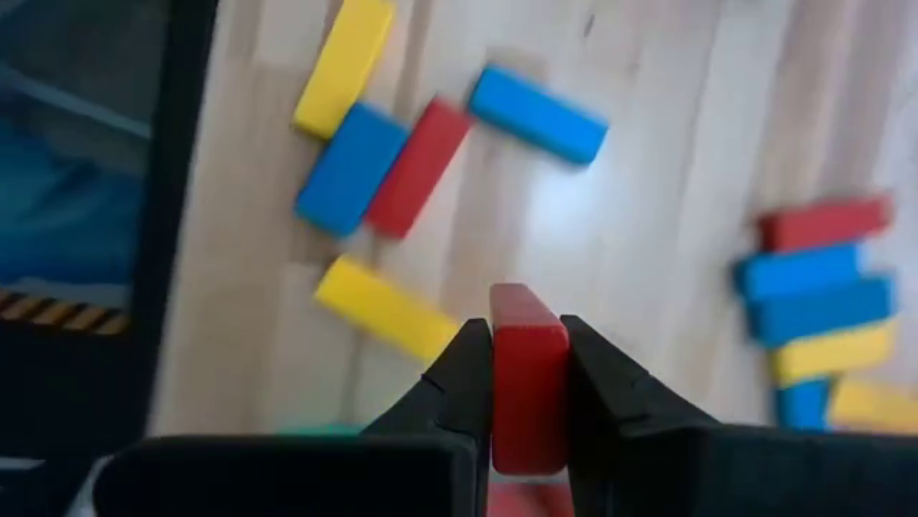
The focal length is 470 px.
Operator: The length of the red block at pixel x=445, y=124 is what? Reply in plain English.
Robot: Judging from the image, the red block at pixel x=445, y=124 is about 8 cm long.
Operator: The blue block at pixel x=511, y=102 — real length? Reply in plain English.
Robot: The length of the blue block at pixel x=511, y=102 is about 7 cm.
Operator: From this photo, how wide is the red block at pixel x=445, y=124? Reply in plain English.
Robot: The red block at pixel x=445, y=124 is roughly 2 cm across.
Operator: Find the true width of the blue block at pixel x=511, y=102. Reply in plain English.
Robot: Edge to edge, the blue block at pixel x=511, y=102 spans 3 cm.
